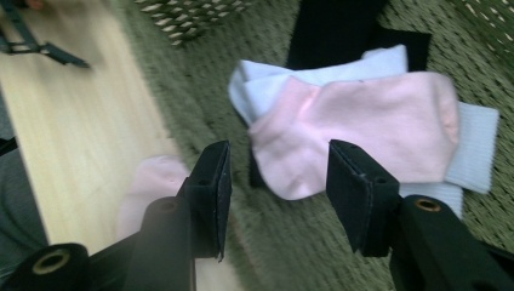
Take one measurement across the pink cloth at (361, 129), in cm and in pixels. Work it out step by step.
Real size ≈ 15.3 cm
Edges: (252, 143), (457, 118)
Size in pixels = √((457 - 252)² + (143 - 118)²) = 207 px
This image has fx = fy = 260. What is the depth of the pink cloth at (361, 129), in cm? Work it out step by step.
Distance from the camera = focal length · real size / size in pixels = 260 · 15.3 / 207 = 19.2 cm
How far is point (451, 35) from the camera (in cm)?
23.1
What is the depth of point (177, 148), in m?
0.13
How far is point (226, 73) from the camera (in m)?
0.26
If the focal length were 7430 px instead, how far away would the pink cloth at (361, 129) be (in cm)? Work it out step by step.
Distance from the camera = focal length · real size / size in pixels = 7430 · 15.3 / 207 = 549.2 cm
